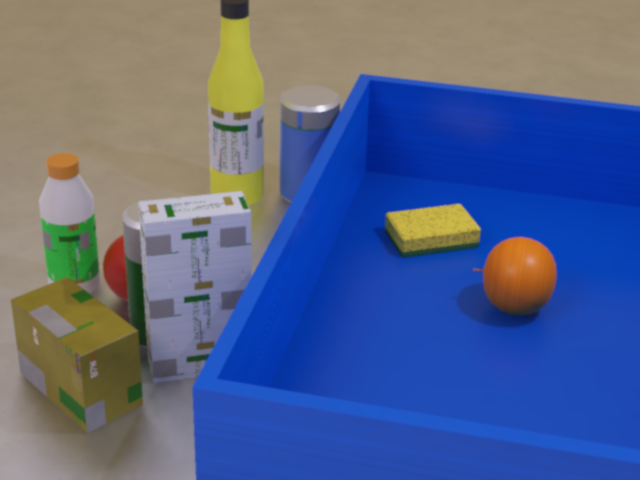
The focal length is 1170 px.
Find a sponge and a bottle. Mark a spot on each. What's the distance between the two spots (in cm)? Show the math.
Sponge: pixel (432, 230), depth ~ 122.7 cm
Bottle: pixel (236, 109), depth ~ 125.6 cm
Offset across the image ~ 24.4 cm
Depth offset = 125.6 - 122.7 = 2.9 cm
Distance = sqrt(offset across the image**2 + depth offset**2) = sqrt(24.4**2 + 2.9**2) = 24.6 cm
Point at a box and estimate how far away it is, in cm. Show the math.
Pixel: (191, 276)
Opposite edges: (144, 290), (247, 283)
Size in pixels = sqrt((247 - 144)**2 + (290 - 283)**2) = 103 px
True size ~ 8.8 cm
Depth = focal length * true size / size in pixels = 1170 * 8.8 / 103 = 100.0 cm
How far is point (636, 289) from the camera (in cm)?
118.4
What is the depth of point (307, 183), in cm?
111.3
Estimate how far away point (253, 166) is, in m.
1.30
